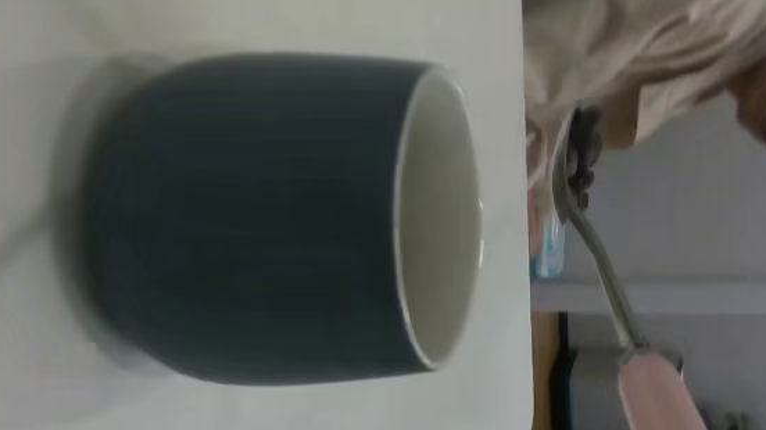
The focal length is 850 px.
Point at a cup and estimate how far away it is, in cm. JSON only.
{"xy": [265, 217], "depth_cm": 19.4}
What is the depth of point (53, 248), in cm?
22.2
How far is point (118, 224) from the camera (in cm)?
21.6
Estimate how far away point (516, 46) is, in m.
0.74
